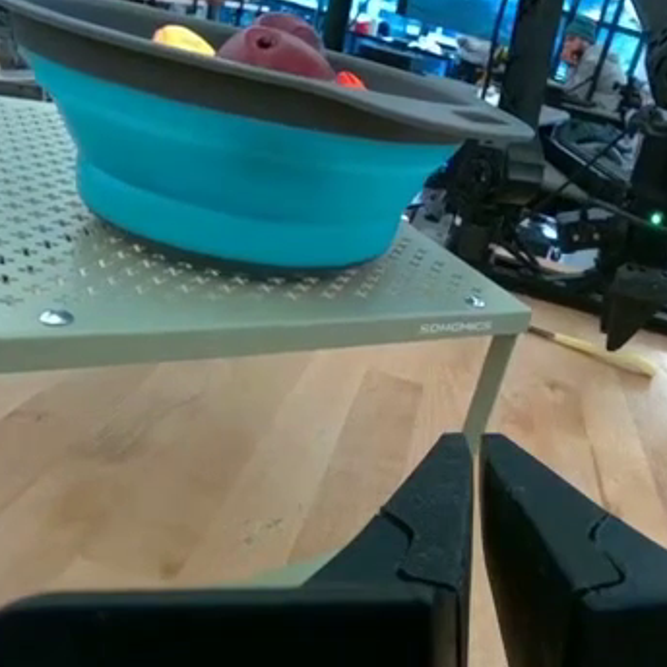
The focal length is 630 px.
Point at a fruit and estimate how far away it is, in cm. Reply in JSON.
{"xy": [262, 47], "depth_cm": 19.9}
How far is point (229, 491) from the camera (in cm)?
36.0
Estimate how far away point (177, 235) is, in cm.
23.1
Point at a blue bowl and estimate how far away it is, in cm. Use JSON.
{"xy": [254, 165], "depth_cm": 20.6}
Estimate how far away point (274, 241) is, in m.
0.235
